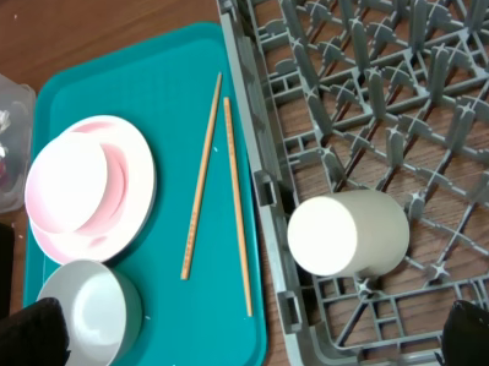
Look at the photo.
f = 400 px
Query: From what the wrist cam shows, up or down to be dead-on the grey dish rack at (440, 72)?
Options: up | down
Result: up
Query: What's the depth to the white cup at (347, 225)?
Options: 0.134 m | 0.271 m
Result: 0.271 m
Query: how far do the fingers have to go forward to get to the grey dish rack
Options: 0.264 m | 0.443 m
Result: 0.264 m
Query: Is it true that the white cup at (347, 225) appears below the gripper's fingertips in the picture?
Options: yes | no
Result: no
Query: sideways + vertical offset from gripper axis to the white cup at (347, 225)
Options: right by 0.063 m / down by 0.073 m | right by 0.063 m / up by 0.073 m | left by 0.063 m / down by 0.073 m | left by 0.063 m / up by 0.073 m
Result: right by 0.063 m / down by 0.073 m
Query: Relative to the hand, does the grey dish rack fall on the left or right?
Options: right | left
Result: right
